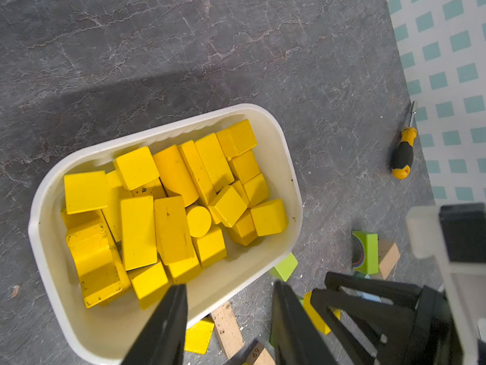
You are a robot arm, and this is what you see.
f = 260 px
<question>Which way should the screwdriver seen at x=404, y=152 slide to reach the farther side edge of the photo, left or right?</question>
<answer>left</answer>
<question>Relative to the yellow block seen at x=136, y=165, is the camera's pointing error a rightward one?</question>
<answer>yes</answer>
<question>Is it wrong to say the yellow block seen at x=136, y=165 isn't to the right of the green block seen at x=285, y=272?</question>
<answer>no</answer>
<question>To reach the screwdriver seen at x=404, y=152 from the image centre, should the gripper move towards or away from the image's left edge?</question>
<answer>away from</answer>
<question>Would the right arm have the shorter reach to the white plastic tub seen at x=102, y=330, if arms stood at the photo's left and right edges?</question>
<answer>no</answer>
